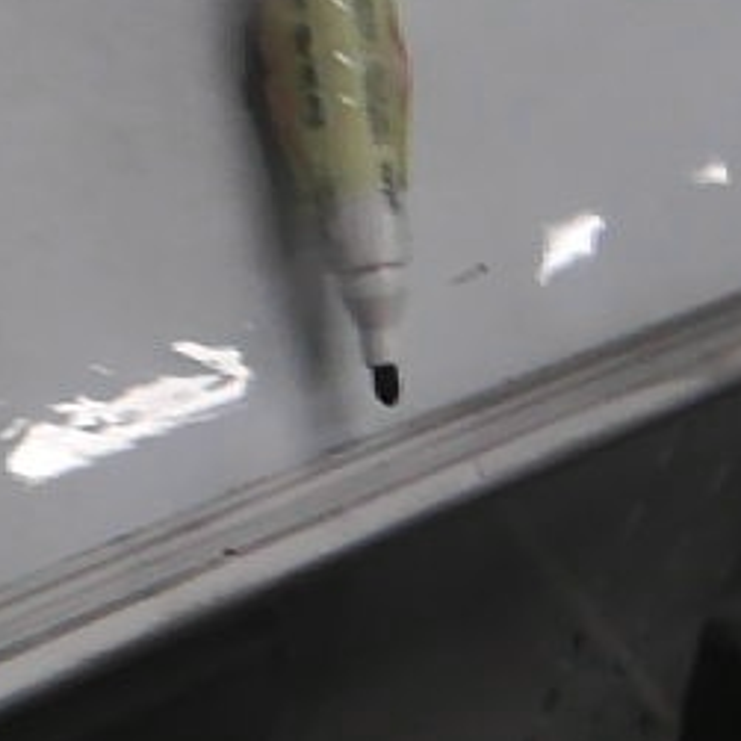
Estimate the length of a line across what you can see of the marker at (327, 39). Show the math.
Real span ≈ 2.5 cm
Endpoints: (259, 50), (396, 29)
Apparent span = sqrt((396 - 259)^2 + (50 - 29)^2) = 139 px
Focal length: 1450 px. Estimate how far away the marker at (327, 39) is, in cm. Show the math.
Depth = focal length * real span / apparent span = 1450 * 2.5 / 139 = 26.1 cm
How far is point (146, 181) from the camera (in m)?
0.270
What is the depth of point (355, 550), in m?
0.281
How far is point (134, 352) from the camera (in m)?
0.268
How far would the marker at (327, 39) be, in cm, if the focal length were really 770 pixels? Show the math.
Depth = focal length * real span / apparent span = 770 * 2.5 / 139 = 13.8 cm
